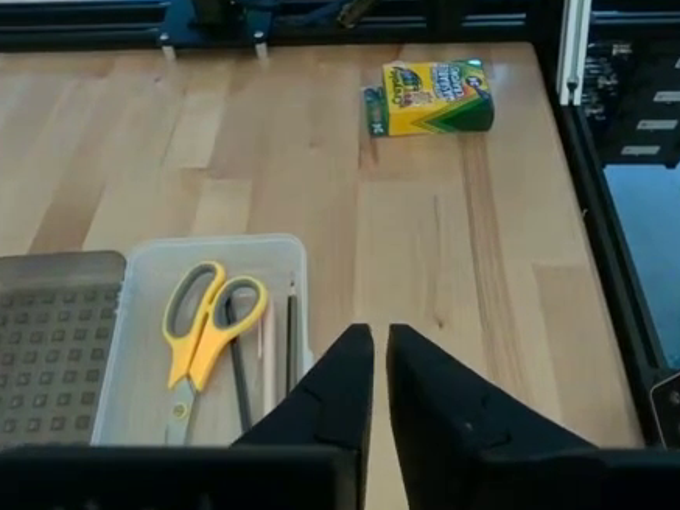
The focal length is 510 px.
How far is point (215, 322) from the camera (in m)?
0.36
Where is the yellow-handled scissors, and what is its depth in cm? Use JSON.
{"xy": [199, 341], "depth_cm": 35.1}
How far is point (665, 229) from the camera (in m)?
1.33
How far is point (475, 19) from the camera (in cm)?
56.0
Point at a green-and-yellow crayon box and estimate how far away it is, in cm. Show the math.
Pixel: (431, 98)
Endpoints: (365, 100), (491, 94)
Size in the image = sqrt((491 - 365)^2 + (100 - 94)^2) = 126 px
Actual size ≈ 12.0 cm
Distance = focal length * actual size / size in the image = 510 * 12.0 / 126 = 48.6 cm
